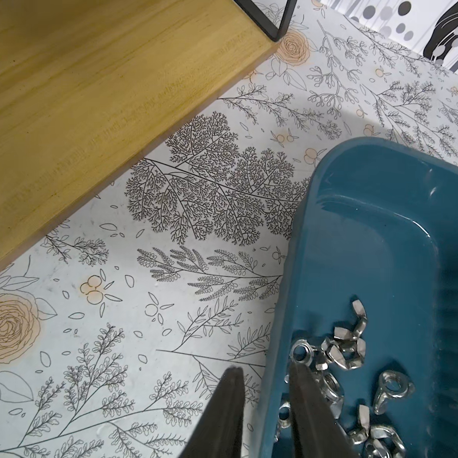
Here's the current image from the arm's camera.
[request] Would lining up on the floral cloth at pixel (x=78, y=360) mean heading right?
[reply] Nope
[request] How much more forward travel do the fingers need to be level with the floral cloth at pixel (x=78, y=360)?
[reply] Estimated 4.7 centimetres.
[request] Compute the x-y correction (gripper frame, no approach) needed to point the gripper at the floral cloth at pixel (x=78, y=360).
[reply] Go 11.5 centimetres to the left and 5.3 centimetres down.
